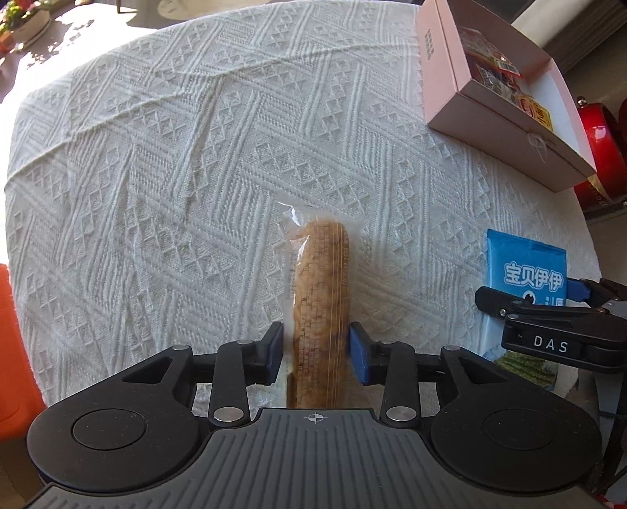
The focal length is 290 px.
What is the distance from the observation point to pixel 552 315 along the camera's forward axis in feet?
0.400

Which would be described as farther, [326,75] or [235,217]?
[326,75]

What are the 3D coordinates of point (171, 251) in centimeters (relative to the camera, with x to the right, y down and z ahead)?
(-9.0, -0.4, 16.9)

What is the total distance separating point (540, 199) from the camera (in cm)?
24.8

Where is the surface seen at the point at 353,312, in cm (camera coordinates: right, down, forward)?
(2.5, 3.5, 18.5)

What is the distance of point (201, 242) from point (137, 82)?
159mm

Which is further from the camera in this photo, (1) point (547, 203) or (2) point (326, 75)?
(1) point (547, 203)

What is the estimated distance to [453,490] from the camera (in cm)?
3.6

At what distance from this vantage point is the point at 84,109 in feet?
0.551

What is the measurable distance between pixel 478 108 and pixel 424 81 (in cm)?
7.5

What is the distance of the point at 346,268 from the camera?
0.500 feet

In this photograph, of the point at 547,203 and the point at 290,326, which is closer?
the point at 290,326

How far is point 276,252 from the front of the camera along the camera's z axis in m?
0.182

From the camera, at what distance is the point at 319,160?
0.199 m

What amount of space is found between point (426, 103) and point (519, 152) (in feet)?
0.333

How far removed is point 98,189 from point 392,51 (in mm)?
296

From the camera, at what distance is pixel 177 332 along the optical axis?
162 millimetres

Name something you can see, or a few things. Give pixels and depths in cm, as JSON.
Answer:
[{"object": "wrapped biscuit stick", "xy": [321, 297], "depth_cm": 14.3}]
